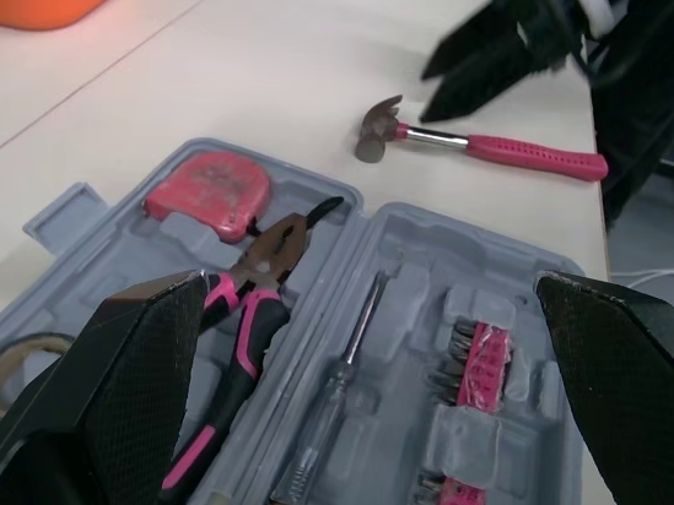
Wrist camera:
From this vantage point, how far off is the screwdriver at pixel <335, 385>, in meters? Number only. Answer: 0.213
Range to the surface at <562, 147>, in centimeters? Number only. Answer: 37.3
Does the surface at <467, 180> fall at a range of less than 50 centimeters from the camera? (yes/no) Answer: Yes.
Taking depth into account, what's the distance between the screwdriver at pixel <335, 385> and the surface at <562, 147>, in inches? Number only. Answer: 10.8
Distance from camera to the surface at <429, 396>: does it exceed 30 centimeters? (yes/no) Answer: No.
